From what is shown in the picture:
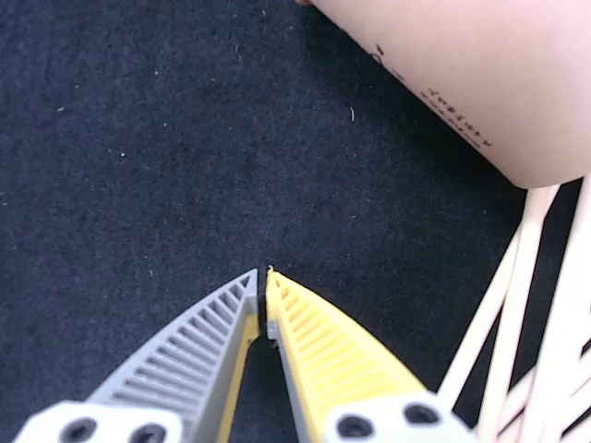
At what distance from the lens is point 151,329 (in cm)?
15.5

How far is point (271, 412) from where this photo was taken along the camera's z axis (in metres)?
0.150

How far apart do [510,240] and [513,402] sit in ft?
0.182

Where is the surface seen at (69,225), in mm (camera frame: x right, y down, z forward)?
(-87, 2, 162)

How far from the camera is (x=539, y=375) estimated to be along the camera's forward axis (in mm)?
137

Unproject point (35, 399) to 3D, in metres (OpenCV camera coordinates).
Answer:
(-0.095, 0.066, 0.153)

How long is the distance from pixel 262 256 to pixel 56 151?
92 millimetres

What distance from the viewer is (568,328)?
0.138 meters

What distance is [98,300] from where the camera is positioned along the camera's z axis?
157mm

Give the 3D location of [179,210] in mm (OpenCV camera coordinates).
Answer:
(-44, -4, 161)

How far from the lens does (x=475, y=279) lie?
0.151m

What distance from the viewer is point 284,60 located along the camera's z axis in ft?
0.554

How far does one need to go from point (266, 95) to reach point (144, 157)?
0.177 feet

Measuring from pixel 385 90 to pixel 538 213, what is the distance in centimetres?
7.2

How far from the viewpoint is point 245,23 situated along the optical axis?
172 millimetres

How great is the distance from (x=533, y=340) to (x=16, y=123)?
213 mm

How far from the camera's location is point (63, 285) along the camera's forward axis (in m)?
0.159

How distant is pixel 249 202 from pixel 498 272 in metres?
0.094
